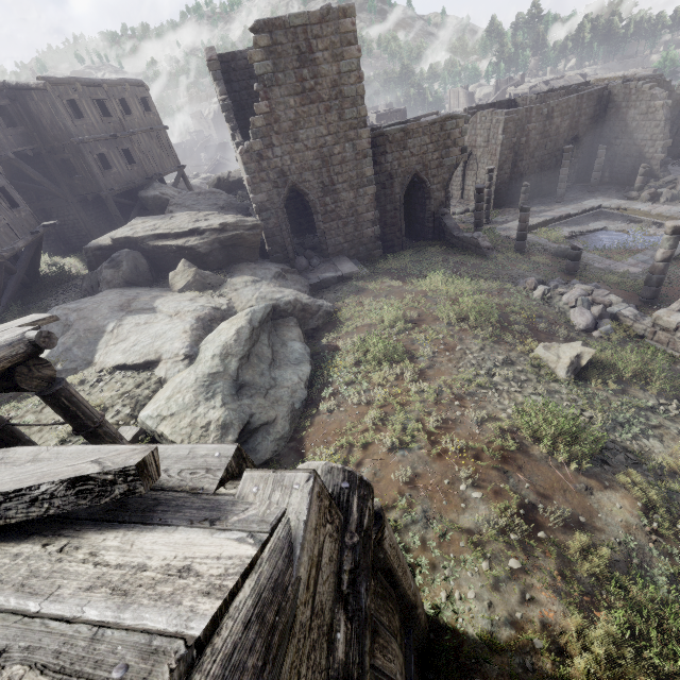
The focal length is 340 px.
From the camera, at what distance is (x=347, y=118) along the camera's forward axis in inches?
599

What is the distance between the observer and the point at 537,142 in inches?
1074

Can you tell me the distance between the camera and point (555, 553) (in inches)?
205

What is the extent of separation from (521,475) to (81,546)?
22.3ft

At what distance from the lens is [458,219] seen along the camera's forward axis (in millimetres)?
27406

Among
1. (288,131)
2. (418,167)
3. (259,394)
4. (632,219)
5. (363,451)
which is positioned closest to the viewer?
(363,451)

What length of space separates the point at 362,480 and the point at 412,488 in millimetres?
4719

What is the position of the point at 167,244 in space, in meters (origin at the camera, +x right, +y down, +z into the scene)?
(-7.32, -4.03, 14.41)

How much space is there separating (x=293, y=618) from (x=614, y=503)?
7225mm

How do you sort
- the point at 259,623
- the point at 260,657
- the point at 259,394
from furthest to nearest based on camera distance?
the point at 259,394 → the point at 259,623 → the point at 260,657

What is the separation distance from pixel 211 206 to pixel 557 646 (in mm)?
21863

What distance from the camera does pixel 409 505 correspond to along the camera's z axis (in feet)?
19.6

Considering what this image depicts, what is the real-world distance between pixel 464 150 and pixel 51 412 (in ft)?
69.4

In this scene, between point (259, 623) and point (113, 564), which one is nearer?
point (259, 623)

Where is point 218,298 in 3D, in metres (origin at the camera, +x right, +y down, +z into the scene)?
(-4.43, -1.53, 12.39)

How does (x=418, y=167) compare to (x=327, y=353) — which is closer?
(x=327, y=353)

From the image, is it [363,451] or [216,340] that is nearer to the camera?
[363,451]

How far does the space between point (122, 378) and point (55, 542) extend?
901cm

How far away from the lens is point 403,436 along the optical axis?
284 inches

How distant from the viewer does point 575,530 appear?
17.8ft

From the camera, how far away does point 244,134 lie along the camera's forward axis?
19062 mm

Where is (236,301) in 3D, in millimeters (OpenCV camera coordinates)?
(-3730, -1396, 12242)

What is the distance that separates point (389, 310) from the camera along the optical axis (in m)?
13.0
